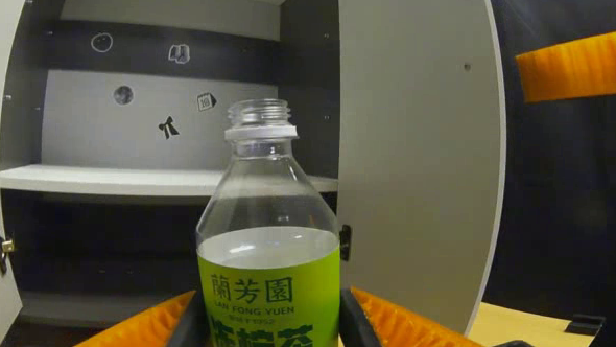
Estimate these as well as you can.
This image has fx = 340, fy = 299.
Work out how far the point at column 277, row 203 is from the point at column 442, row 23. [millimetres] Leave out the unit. 325
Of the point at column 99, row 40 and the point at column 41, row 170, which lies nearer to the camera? point at column 41, row 170
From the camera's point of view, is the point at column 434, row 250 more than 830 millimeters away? No
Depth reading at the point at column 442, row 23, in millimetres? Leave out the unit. 320
